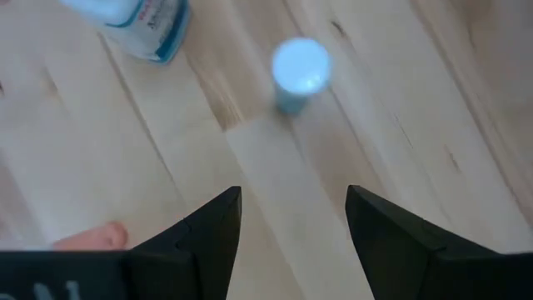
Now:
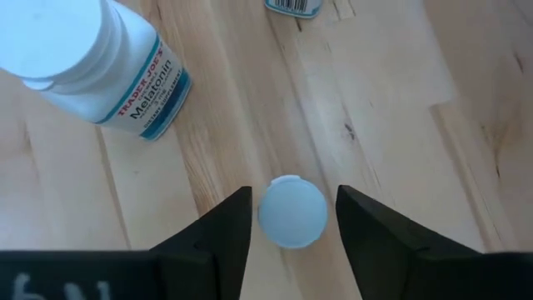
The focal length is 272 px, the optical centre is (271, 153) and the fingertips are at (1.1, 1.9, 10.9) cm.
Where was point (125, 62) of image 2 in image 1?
out of view
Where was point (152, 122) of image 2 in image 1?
[165, 40]
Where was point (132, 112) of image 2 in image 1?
[148, 20]
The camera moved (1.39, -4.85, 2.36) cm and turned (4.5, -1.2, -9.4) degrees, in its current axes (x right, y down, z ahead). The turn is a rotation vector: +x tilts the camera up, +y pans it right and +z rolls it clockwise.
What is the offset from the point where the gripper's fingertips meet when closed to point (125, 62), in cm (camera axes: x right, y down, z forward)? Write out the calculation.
Same point in image 1: out of view, so can't triangulate
Estimated depth ~ 10.2 cm
Right of the camera = (x - centre x) * depth / focal length = (125 - 271) * 10.2 / 272 = -5.5 cm
Down from the camera = (y - centre y) * depth / focal length = (62 - 153) * 10.2 / 272 = -3.4 cm
Offset = (right, down, depth) - fingertips = (-5.5, -3.4, 10.2) - (1.1, 1.9, 10.9) = (-6.6, -5.3, -0.7) cm
Between the fingers? no
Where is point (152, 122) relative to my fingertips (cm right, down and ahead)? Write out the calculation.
Same point in image 1: (165, 40)
Lens distortion: small
Without the rotation = (165, 40) rotated by (-4.5, 1.2, 9.4) degrees = (192, 50)
Parallax in y = 50 - 122 = -72 px
Pixels from centre = 50 - 153 = -103 px
Depth = (focal length * move down - pixels from centre * move ahead) / parallax = (272 * (-4.85) - (-103) * 2.36) / (-72) = (-1319.2 - (-243.08)) / (-72) = -1076.12 / (-72) = 14.9 cm
Right of the camera = (x - centre x) * depth / focal length = (152 - 271) * 14.9 / 272 = -6.5 cm
Down from the camera = (y - centre y) * depth / focal length = (122 - 153) * 14.9 / 272 = -1.7 cm
Offset = (right, down, depth) - fingertips = (-6.5, -1.7, 14.9) - (1.1, 1.9, 10.9) = (-7.6, -3.6, 4.0) cm
Between the fingers? no
